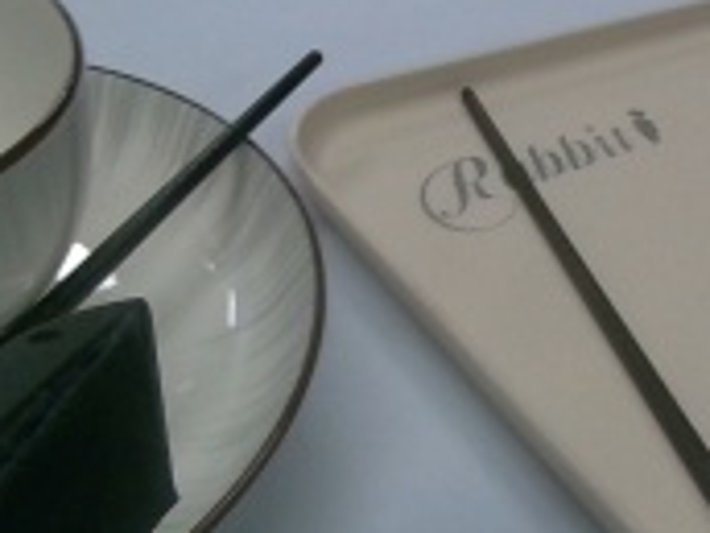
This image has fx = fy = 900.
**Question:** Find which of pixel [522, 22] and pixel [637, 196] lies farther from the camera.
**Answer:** pixel [522, 22]

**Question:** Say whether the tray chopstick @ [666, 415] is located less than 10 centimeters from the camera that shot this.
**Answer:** no

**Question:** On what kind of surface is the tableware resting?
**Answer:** The tableware is resting on a plain, pale surface with a bluish tint.

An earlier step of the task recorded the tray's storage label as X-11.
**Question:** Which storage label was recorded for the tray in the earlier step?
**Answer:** The storage label recorded for the tray was X-11.

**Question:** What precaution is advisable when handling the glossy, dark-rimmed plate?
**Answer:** Grip it gently and avoid knocks.

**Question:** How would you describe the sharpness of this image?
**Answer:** Soft and somewhat blurry.

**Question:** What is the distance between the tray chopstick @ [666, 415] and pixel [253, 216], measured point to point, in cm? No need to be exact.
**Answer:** 11 centimeters

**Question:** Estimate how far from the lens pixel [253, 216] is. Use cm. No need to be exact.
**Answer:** 22 centimeters

